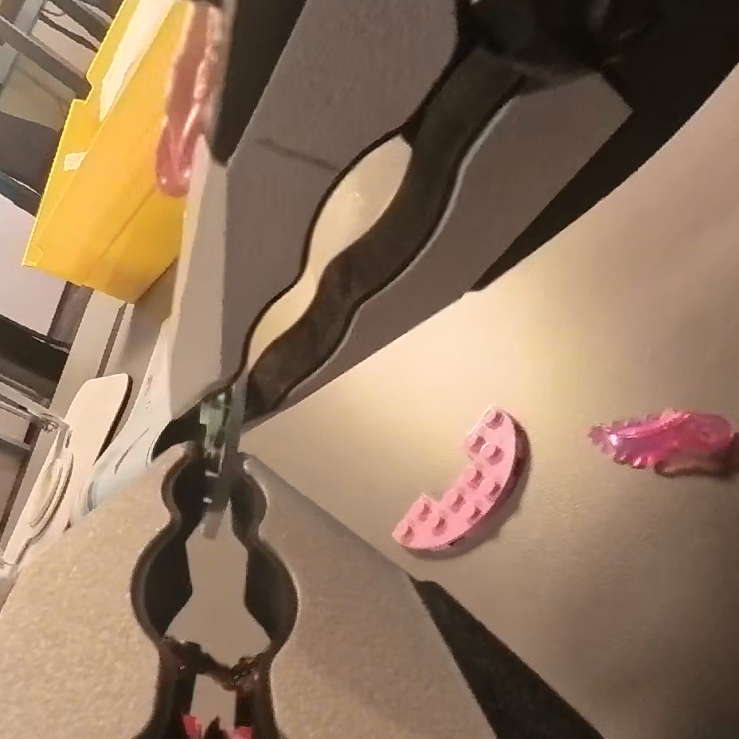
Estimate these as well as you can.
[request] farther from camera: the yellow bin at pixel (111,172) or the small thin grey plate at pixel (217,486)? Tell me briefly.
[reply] The yellow bin.
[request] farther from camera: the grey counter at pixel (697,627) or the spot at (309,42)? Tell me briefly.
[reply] The grey counter at pixel (697,627).
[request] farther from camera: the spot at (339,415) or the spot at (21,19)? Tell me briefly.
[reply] The spot at (21,19).
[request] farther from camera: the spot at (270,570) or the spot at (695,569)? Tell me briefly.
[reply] The spot at (695,569).
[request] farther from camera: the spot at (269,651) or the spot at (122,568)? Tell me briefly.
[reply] The spot at (269,651).
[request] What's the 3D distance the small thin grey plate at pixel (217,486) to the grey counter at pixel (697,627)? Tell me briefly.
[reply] Best guess: 9.8 centimeters.
